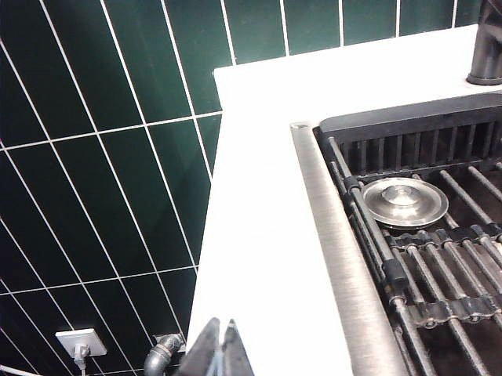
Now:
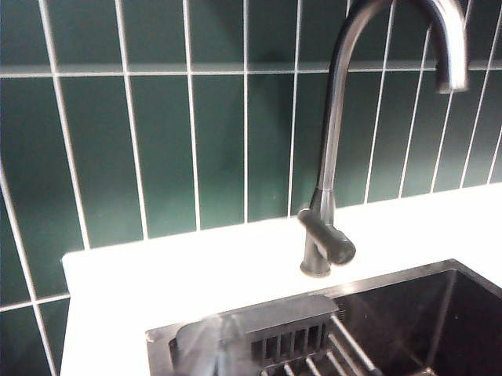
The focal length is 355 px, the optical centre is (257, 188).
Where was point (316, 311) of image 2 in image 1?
[487, 104]
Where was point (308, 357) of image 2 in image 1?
[472, 165]
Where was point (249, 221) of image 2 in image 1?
[401, 34]
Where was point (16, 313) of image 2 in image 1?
[180, 126]
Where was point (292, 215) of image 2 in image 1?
[457, 25]
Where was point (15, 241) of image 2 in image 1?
[174, 53]
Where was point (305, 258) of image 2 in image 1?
[474, 65]
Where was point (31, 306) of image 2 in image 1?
[192, 120]
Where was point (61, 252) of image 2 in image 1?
[212, 65]
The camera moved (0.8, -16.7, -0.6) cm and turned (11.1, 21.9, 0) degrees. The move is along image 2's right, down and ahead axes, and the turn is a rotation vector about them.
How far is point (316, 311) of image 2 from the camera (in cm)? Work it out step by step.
Same point in image 1: (487, 104)
Lens distortion: small
With the camera's turn undone = (487, 104) rotated by (-11.1, -21.9, 0) degrees = (323, 182)
Shift in y = 182 − 311 = -129 px
Pixels from centre = 182 − 188 = -6 px
Depth = (focal length × move down − pixels from centre × move ahead) ÷ shift = (355 × (-16.7) − (-6) × (-0.6)) ÷ (-129) = (-5928.5 − 3.6) ÷ (-129) = -5932.1 ÷ (-129) = 46.0 cm
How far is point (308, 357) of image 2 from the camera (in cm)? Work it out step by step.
Same point in image 1: (472, 165)
Lens distortion: small
With the camera's turn undone = (472, 165) rotated by (-11.1, -21.9, 0) degrees = (316, 233)
Shift in y = 233 − 357 = -124 px
Pixels from centre = 233 − 188 = 45 px
Depth = (focal length × move down − pixels from centre × move ahead) ÷ shift = (355 × (-16.7) − 45 × (-0.6)) ÷ (-124) = (-5928.5 − (-27)) ÷ (-124) = -5901.5 ÷ (-124) = 47.6 cm
